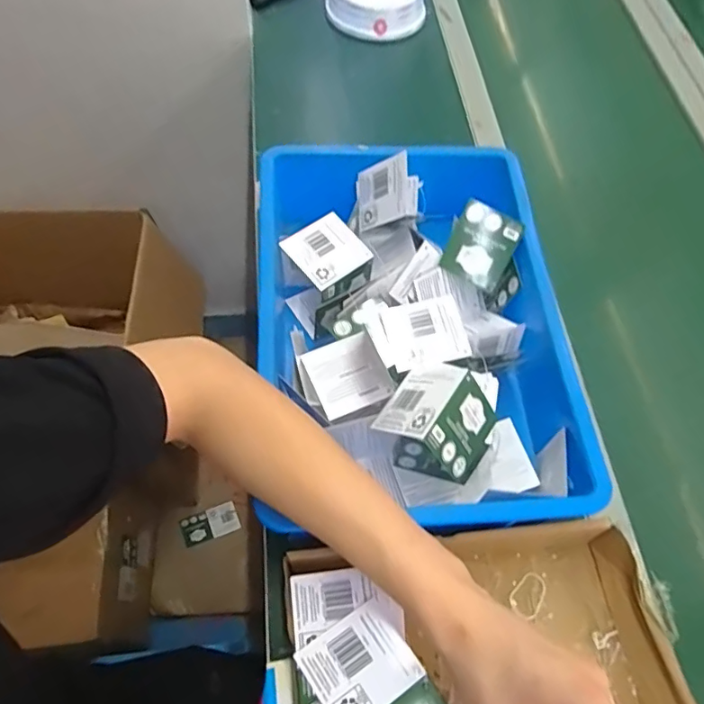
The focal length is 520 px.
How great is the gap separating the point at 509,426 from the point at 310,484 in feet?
0.805

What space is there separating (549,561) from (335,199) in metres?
0.443

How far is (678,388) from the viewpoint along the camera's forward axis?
1.222m

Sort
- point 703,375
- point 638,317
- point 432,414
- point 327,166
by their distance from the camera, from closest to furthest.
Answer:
point 432,414
point 327,166
point 703,375
point 638,317

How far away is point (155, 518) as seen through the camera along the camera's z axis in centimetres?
111.2

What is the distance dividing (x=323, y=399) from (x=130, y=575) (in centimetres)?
77.4

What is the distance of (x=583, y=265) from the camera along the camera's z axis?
1493 millimetres

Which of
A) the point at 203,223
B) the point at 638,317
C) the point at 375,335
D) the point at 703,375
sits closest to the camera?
the point at 375,335

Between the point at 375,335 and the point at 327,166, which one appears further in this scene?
the point at 327,166

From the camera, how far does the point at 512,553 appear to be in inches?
16.95

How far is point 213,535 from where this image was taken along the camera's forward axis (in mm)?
1152

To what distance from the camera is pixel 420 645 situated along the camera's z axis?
0.389 m

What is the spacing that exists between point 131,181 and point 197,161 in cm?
12.9

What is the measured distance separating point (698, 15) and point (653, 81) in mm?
282

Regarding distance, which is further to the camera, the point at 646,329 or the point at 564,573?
the point at 646,329

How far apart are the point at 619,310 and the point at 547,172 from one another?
1.725 feet

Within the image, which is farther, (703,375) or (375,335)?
(703,375)

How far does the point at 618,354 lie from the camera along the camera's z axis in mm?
1393

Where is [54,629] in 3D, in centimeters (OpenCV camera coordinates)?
(-50.3, 47.1, 81.9)

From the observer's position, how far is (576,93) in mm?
1589

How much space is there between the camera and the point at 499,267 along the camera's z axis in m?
0.552

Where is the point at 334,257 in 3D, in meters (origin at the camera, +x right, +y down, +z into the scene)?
(-0.017, -0.087, 0.533)

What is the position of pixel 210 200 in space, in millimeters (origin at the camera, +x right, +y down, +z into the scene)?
(-268, -275, 1053)
